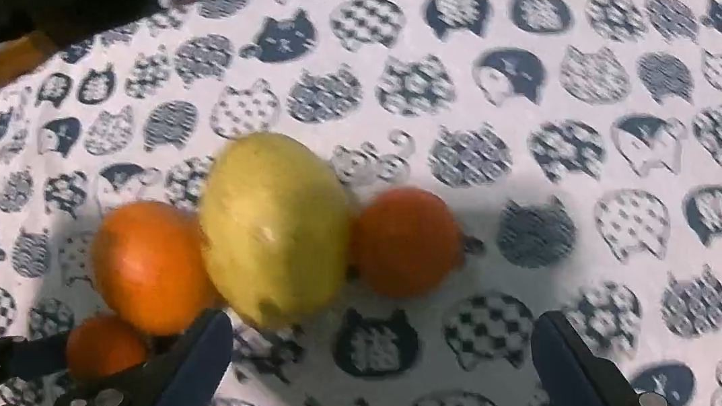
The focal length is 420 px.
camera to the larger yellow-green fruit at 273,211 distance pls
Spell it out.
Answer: one hundred thirty-nine millimetres
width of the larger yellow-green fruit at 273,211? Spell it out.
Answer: fifty-five millimetres
